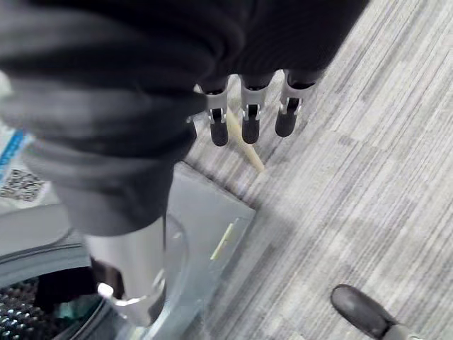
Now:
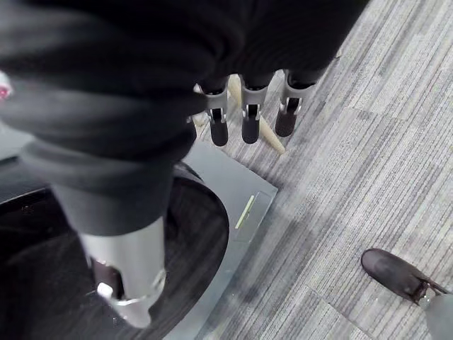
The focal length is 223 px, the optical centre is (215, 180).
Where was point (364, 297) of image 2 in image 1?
[337, 330]
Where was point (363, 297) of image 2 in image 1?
[335, 329]
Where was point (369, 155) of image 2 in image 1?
[348, 182]
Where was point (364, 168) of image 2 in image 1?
[343, 196]
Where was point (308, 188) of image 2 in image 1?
[286, 210]
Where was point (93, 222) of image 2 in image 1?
on the gripper
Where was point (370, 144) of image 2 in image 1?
[350, 172]
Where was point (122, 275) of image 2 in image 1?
on the gripper
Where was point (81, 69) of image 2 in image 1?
on the gripper
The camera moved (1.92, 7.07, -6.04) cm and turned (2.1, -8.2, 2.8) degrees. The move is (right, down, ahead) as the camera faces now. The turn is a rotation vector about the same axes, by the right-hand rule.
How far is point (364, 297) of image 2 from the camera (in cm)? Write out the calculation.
Match in image 1: (337, 330)
Lens distortion: small
Corrected for the turn = (337, 330) rotated by (-2.1, 8.2, -2.8) degrees = (395, 350)
Disparity in y = 350 - 297 = 53 px
Pixels from centre = 350 - 180 = 170 px
Depth = (focal length × move down - pixels from centre × move ahead) / disparity = (223 × 7.07 - 170 × (-6.04)) / 53 = (1576.61 - (-1026.8)) / 53 = 2603.41 / 53 = 49.1 cm
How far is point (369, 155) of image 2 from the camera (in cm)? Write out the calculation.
Match in image 1: (348, 182)
Lens distortion: small
Corrected for the turn = (348, 182) rotated by (-2.1, 8.2, -2.8) degrees = (396, 183)
Disparity in y = 183 - 155 = 28 px
Pixels from centre = 183 - 180 = 3 px
Depth = (focal length × move down - pixels from centre × move ahead) / disparity = (223 × 7.07 - 3 × (-6.04)) / 28 = (1576.61 - (-18.12)) / 28 = 1594.73 / 28 = 57.0 cm
